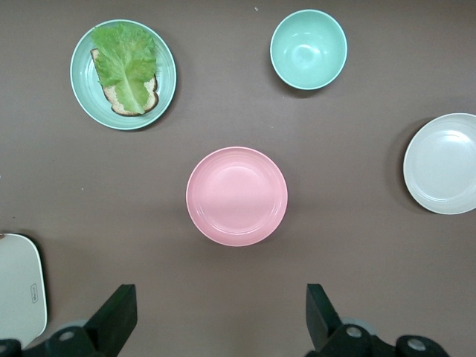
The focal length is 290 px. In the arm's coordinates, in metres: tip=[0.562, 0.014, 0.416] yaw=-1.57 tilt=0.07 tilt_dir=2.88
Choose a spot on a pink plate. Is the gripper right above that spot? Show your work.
Pink plate: pixel (236, 191)
Where the gripper would land: (239, 180)
Offset right in the picture ≈ -0.005 m
Offset up in the picture ≈ -0.023 m
Picture right, in the arm's axes = (cos(yaw), sin(yaw)) = (cos(-1.57), sin(-1.57)) = (0.001, -1.000)
Picture up, in the arm's axes = (-sin(yaw), cos(yaw)) = (1.000, 0.001)
Move = offset right * picture right + offset up * picture up = -0.005 * (0.001, -1.000) + (-0.023) * (1.000, 0.001) = (-0.023, 0.005) m
New position = tip + move = (0.562, 0.014) + (-0.023, 0.005) = (0.539, 0.019) m
Length of the move = sqrt((-0.023)^2 + 0.005^2) = 0.024 m
Lined up (within 0.02 m)? 0.024 >= 0.02, so no
